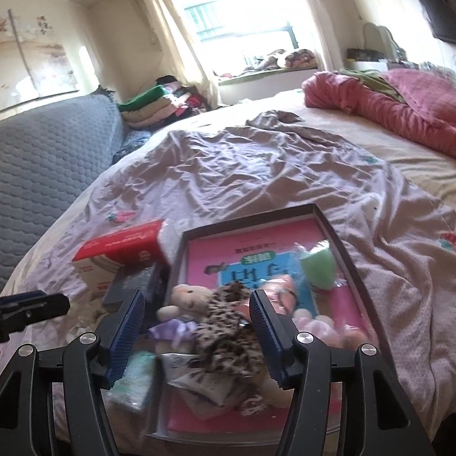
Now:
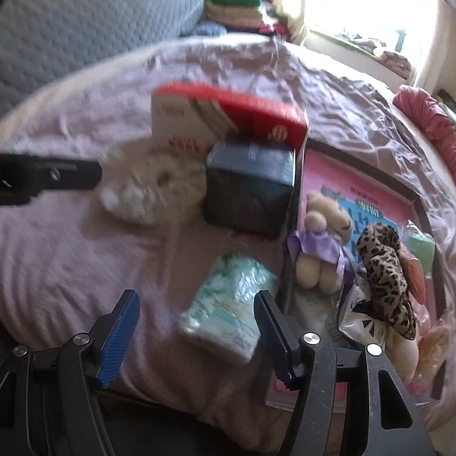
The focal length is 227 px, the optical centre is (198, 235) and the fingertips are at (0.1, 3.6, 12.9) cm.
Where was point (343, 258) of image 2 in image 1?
[183, 332]
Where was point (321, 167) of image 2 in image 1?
[205, 249]
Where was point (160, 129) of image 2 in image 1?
[89, 281]
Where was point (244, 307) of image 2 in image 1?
[130, 381]
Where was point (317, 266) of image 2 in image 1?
[166, 344]
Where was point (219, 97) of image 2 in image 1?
[106, 249]
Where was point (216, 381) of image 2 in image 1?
[136, 428]
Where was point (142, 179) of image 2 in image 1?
[84, 321]
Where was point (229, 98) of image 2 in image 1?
[111, 246]
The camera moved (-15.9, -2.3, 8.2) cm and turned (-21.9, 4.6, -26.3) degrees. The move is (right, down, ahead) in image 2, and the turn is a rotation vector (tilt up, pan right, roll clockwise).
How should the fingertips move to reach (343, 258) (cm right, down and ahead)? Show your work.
Same point in image 1: (183, 332)
Lens distortion: too large to triangulate
Depth ≈ 13.9 cm
Right of the camera ≈ 10.5 cm
Down from the camera ≈ 1.7 cm
Offset = (right, down, depth) - fingertips = (10.5, 1.7, 13.9) - (0.1, 3.6, 12.9) = (10.4, -1.9, 1.0) cm
If I closed now, would that point be between the fingertips? no
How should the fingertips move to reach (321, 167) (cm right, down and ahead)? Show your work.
Same point in image 1: (205, 249)
Lens distortion: too large to triangulate
Depth ≈ 25.7 cm
Right of the camera ≈ 16.2 cm
Down from the camera ≈ -9.0 cm
Offset = (right, down, depth) - fingertips = (16.2, -9.0, 25.7) - (0.1, 3.6, 12.9) = (16.1, -12.6, 12.8) cm
If I closed now, would that point be between the fingertips? no
